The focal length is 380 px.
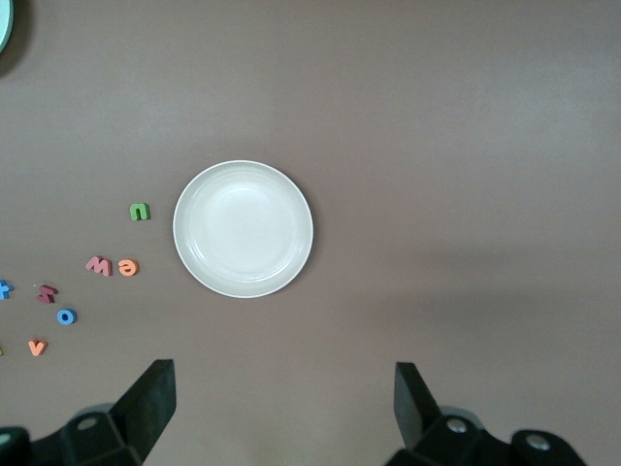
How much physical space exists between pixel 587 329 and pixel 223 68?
0.68 metres

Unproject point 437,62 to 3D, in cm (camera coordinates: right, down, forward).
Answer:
(17.2, -23.8, 51.7)

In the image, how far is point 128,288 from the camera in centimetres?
57.6

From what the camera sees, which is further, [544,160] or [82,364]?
[82,364]

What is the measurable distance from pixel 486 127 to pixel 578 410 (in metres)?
0.49

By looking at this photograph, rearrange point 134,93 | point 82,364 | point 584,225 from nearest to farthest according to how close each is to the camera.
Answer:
point 134,93, point 584,225, point 82,364

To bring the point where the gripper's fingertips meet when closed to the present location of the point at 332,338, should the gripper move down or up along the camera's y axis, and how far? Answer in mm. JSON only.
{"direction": "down", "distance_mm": 104}

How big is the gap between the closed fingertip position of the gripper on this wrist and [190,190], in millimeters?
416

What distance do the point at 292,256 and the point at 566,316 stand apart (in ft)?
1.44

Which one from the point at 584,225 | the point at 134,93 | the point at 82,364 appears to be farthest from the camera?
the point at 82,364

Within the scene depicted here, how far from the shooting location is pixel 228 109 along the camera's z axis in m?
0.53

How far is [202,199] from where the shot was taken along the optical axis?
544 mm

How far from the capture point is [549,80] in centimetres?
52.1

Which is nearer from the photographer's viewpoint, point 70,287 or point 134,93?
point 134,93

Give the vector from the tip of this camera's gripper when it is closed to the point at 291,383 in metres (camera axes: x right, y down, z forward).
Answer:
(-0.024, 0.182, 0.442)

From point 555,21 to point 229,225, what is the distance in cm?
53.4

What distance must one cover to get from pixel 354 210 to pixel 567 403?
478mm

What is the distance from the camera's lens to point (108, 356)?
1.959 feet

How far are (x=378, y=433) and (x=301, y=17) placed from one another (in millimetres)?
649

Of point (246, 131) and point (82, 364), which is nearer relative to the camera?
point (246, 131)

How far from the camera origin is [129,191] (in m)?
0.55

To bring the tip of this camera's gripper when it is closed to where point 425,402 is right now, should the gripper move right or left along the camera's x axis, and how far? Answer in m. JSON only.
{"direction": "right", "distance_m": 0.046}

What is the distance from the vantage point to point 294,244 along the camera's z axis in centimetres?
55.5

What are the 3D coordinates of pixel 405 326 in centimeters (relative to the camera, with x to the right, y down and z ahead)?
(14.4, 14.4, 58.7)

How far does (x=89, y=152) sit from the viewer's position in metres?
0.54

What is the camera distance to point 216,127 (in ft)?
1.75

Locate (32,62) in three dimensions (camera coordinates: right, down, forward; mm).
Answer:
(-390, -239, 517)
